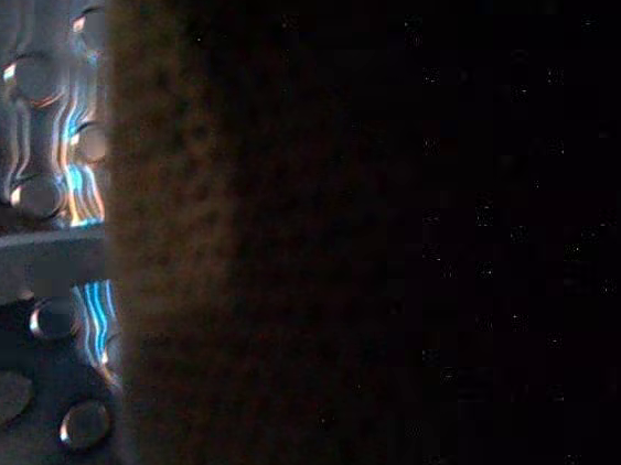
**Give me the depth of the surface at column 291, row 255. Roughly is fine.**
7 centimeters

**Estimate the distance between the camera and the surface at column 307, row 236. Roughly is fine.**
7 centimeters

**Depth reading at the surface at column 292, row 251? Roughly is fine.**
7 centimeters

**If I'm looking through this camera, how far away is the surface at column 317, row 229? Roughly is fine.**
7 centimeters

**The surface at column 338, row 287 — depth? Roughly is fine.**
7 centimeters

